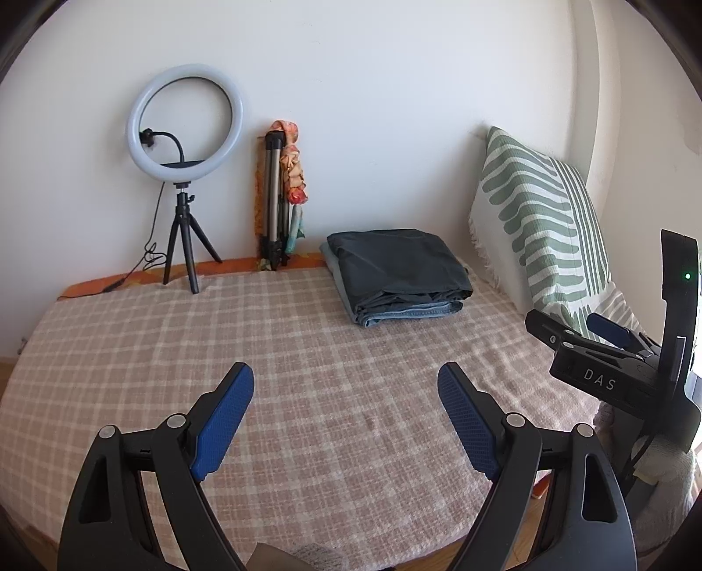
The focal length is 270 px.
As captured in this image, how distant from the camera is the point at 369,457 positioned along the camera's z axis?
265mm

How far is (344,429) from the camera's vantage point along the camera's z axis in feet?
0.965

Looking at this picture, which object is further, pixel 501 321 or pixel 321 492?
pixel 501 321

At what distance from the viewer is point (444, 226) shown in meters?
0.758

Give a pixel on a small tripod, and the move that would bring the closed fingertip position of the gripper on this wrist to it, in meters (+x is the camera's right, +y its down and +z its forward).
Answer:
(183, 211), offset (-0.321, -0.191, 0.316)

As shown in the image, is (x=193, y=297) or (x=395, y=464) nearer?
(x=395, y=464)

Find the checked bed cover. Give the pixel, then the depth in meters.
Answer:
(306, 359), 0.383 meters

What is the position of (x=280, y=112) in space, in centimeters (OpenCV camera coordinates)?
(-13.8, -37.5, 46.5)

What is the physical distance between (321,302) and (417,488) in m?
0.358

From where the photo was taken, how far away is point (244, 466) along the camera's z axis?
0.236m

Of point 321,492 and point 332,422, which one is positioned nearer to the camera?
point 321,492

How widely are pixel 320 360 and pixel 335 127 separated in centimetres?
48.3

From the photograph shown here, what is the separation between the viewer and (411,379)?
368 millimetres

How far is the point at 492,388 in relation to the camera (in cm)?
35.3

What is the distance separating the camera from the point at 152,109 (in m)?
0.346

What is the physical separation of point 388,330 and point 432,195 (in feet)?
1.432

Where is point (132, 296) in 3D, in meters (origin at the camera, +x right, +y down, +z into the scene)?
(-0.462, 0.011, 0.449)

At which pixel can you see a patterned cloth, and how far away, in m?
[293, 167], 0.484 m

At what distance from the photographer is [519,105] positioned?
22.35 inches

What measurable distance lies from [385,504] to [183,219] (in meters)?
0.564
